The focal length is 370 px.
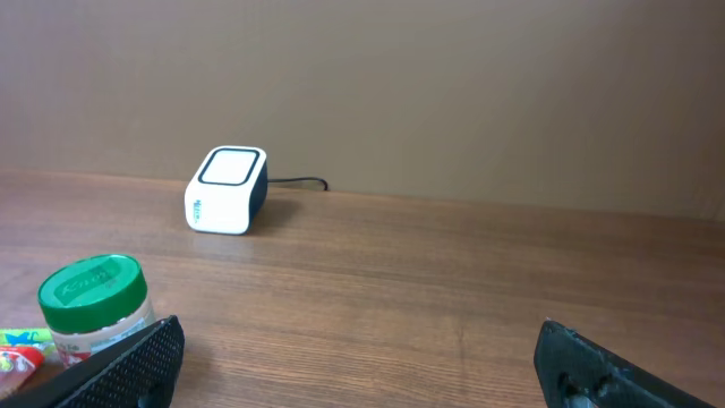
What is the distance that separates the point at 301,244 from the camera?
1.589 ft

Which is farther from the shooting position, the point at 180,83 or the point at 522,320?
the point at 180,83

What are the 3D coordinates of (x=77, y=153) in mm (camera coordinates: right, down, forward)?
(-515, -90, 666)

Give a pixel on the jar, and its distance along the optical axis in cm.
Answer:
(93,297), 25.4 cm

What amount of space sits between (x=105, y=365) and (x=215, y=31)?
588 millimetres

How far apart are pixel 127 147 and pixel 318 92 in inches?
14.43

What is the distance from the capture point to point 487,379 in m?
0.304

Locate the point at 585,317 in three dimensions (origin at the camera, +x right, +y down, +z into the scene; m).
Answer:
(0.233, 0.119, 0.376)

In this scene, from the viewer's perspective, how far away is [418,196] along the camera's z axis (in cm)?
63.4

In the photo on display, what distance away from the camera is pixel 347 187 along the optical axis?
64.2 centimetres

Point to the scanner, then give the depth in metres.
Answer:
(227, 189), 0.485 metres

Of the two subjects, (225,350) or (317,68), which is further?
(317,68)

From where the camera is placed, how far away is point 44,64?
1.965 feet

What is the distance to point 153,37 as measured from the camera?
56.4 cm

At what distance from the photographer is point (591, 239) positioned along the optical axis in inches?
20.52

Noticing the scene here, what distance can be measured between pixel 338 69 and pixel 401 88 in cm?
10.1

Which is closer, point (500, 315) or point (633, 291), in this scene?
point (500, 315)

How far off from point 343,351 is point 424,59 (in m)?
0.418

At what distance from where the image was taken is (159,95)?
0.604 m
